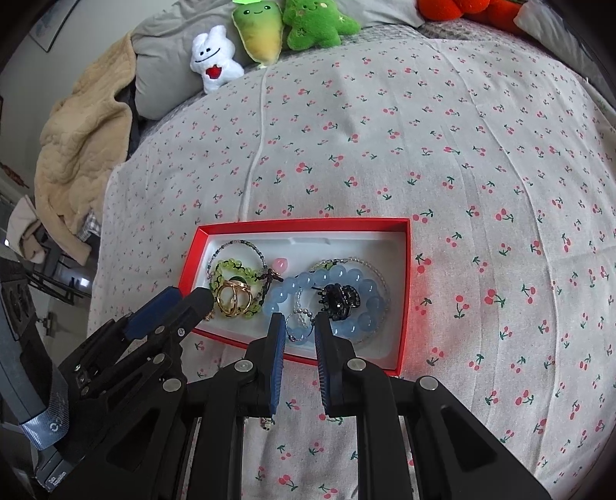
Between the surface at column 360, row 232 and the surface at column 405, row 410, the distance is 11.7 cm.
distance from the surface at column 491, row 323 to the surface at column 452, row 205 is roughly 10.4 cm
In this photo, of the surface at column 147, row 272 and the surface at column 226, row 79, the more distant one is the surface at column 226, row 79.
